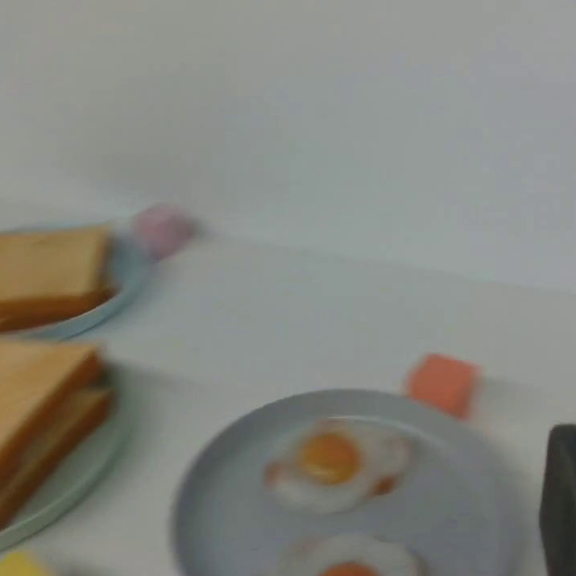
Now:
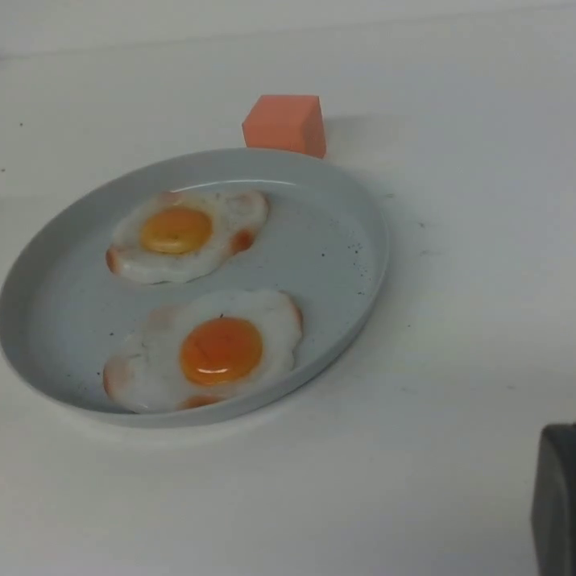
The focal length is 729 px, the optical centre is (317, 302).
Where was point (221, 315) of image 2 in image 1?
[354, 560]
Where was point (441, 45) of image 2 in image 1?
out of view
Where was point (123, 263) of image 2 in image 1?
[279, 480]
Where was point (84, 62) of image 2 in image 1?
[279, 258]
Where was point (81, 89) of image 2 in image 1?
[272, 285]
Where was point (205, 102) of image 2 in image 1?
[374, 328]
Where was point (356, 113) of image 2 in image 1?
[506, 377]
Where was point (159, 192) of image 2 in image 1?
[321, 414]
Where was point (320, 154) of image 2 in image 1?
[464, 417]
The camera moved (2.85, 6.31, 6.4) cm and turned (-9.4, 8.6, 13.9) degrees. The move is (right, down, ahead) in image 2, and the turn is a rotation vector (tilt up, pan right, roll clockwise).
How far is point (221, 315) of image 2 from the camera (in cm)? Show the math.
Match in image 1: (354, 560)
Lens distortion: small
Corrected for the turn = (354, 560) rotated by (9.4, -8.6, -13.9) degrees = (290, 430)
Parallax in y = 430 - 315 = 115 px
Pixels from centre = 430 - 302 = 128 px
Depth = (focal length * move down - pixels from centre * move ahead) / parallax = (729 * 6.31 - 128 * 6.4) / 115 = (4599.99 - 819.2) / 115 = 3780.79 / 115 = 32.9 cm
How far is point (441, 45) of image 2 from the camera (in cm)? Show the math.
Match in image 1: out of view, so can't triangulate
Estimated depth ~ 50.6 cm
